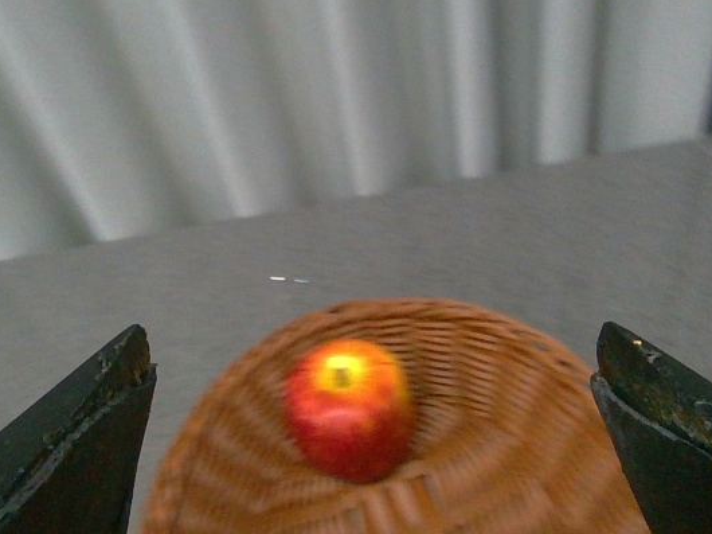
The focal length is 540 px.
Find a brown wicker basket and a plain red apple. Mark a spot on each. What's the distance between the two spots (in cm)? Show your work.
Brown wicker basket: pixel (513, 456), depth: about 29.1 cm
Plain red apple: pixel (349, 406), depth: about 26.7 cm
Offset across the image: about 9.8 cm
Depth offset = 29.1 - 26.7 = 2.4 cm
Straight-line distance = sqrt(offset across the image^2 + depth offset^2) = sqrt(9.8^2 + 2.4^2) = 10.1 cm
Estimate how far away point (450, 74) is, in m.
0.507
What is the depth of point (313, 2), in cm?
47.1
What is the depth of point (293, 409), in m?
0.277
